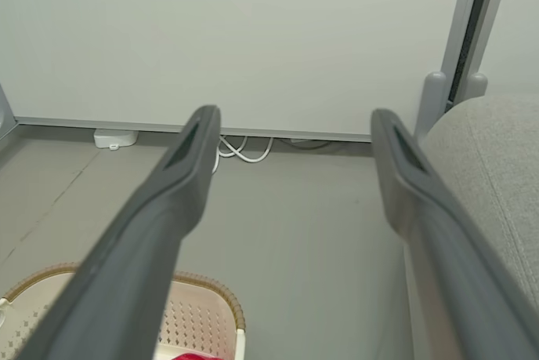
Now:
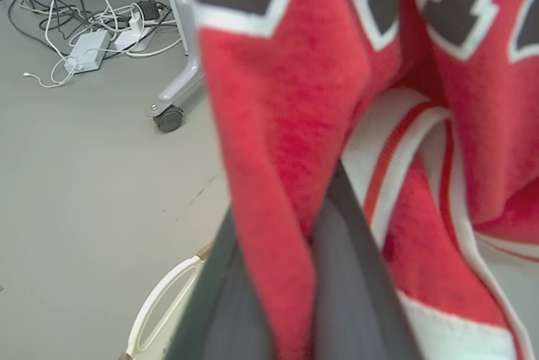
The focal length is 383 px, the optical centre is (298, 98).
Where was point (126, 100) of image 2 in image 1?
out of view
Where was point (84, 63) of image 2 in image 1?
out of view
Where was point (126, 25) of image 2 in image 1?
out of view
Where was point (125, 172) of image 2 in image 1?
out of view
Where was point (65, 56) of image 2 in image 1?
out of view
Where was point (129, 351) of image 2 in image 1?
out of view
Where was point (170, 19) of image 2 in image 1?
out of view
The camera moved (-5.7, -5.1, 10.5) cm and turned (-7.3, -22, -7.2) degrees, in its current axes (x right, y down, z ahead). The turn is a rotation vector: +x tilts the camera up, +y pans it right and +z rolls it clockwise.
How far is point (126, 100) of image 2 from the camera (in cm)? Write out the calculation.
In image 1: out of view, so can't triangulate
Estimated depth: about 99.2 cm
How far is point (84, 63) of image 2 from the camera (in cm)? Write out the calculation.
In image 1: out of view, so can't triangulate
Estimated depth: about 112.5 cm
